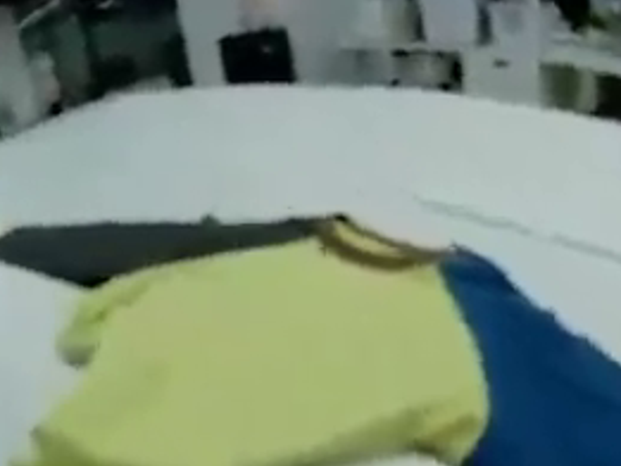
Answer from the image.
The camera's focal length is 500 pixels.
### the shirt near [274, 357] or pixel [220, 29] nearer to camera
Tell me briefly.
The closer one is the shirt near [274, 357].

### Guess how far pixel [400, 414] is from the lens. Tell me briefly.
23.4 cm, roughly.

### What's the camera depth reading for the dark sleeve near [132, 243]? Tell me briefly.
The depth is 50.3 cm.

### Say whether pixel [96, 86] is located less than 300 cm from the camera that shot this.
No

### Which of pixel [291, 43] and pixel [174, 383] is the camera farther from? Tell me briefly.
Probably pixel [291, 43].

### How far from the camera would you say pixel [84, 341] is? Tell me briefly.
Approximately 33.9 cm.

